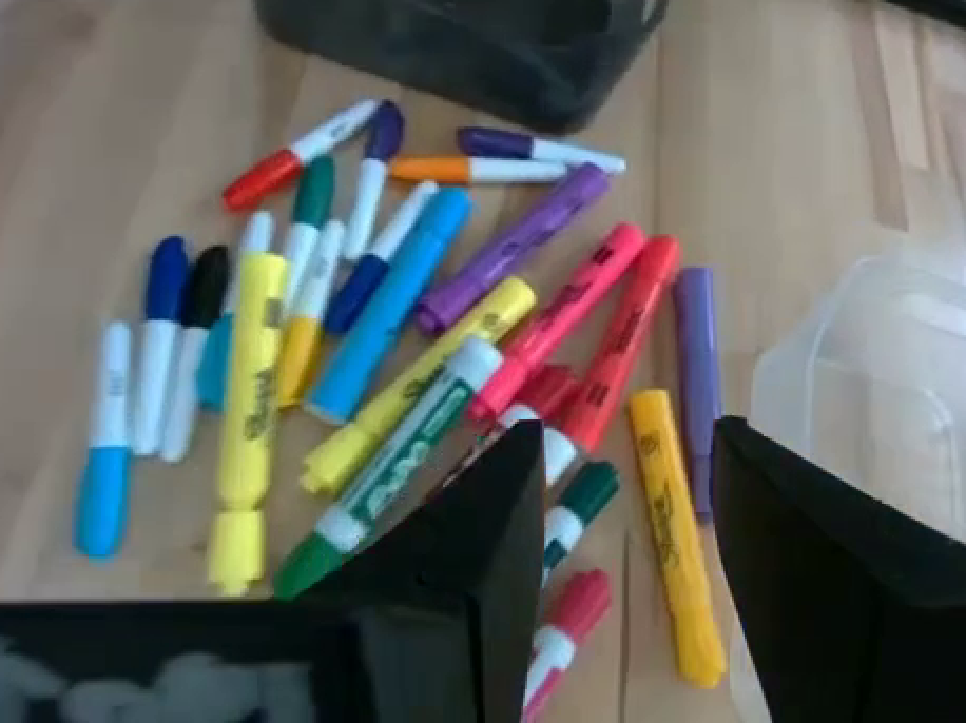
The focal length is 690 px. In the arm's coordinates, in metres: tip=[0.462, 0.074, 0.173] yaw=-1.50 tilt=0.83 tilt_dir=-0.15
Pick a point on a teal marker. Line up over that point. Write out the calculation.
Teal marker: at (346, 523)
Where the gripper would land: (492, 574)
Error right in the picture ≈ -0.056 m
Error up in the picture ≈ 0.014 m
Picture right, in the arm's axes = (cos(yaw), sin(yaw)) = (cos(-1.50), sin(-1.50)) = (0.071, -0.997)
Picture up, in the arm's axes = (-sin(yaw), cos(yaw)) = (0.997, 0.071)
Move = error right · picture right + error up · picture up = -0.056 · (0.071, -0.997) + 0.014 · (0.997, 0.071) = (0.010, 0.057) m
New position = tip + move = (0.462, 0.074) + (0.010, 0.057) = (0.472, 0.131) m
Distance to move = √(0.010² + 0.057²) = 0.058 m
Lined up already (within 0.02 m)? 0.058 ≥ 0.02, so no
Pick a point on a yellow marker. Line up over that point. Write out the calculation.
Yellow marker: at (336, 458)
Where the gripper would land: (492, 574)
Error right in the picture ≈ -0.063 m
Error up in the picture ≈ 0.038 m
Picture right, in the arm's axes = (cos(yaw), sin(yaw)) = (cos(-1.50), sin(-1.50)) = (0.071, -0.997)
Picture up, in the arm's axes = (-sin(yaw), cos(yaw)) = (0.997, 0.071)
Move = error right · picture right + error up · picture up = -0.063 · (0.071, -0.997) + 0.038 · (0.997, 0.071) = (0.033, 0.066) m
New position = tip + move = (0.462, 0.074) + (0.033, 0.066) = (0.495, 0.140) m
Distance to move = √(0.033² + 0.066²) = 0.074 m
Lined up already (within 0.02 m)? 0.074 ≥ 0.02, so no
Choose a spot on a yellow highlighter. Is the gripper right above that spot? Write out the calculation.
Yellow highlighter: at (256, 334)
Where the gripper would land: (492, 574)
Error right in the picture ≈ -0.097 m
Error up in the picture ≈ 0.079 m
Picture right, in the arm's axes = (cos(yaw), sin(yaw)) = (cos(-1.50), sin(-1.50)) = (0.071, -0.997)
Picture up, in the arm's axes = (-sin(yaw), cos(yaw)) = (0.997, 0.071)
Move = error right · picture right + error up · picture up = -0.097 · (0.071, -0.997) + 0.079 · (0.997, 0.071) = (0.072, 0.102) m
New position = tip + move = (0.462, 0.074) + (0.072, 0.102) = (0.534, 0.176) m
Distance to move = √(0.072² + 0.102²) = 0.125 m
Lined up (within 0.02 m)? 0.125 ≥ 0.02, so no
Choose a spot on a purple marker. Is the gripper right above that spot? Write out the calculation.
Purple marker: at (581, 188)
Where the gripper would land: (492, 574)
Error right in the picture ≈ 0.032 m
Error up in the picture ≈ 0.181 m
Picture right, in the arm's axes = (cos(yaw), sin(yaw)) = (cos(-1.50), sin(-1.50)) = (0.071, -0.997)
Picture up, in the arm's axes = (-sin(yaw), cos(yaw)) = (0.997, 0.071)
Move = error right · picture right + error up · picture up = 0.032 · (0.071, -0.997) + 0.181 · (0.997, 0.071) = (0.183, -0.019) m
New position = tip + move = (0.462, 0.074) + (0.183, -0.019) = (0.645, 0.055) m
Distance to move = √(0.183² + (-0.019)²) = 0.184 m
Lined up (within 0.02 m)? 0.184 ≥ 0.02, so no
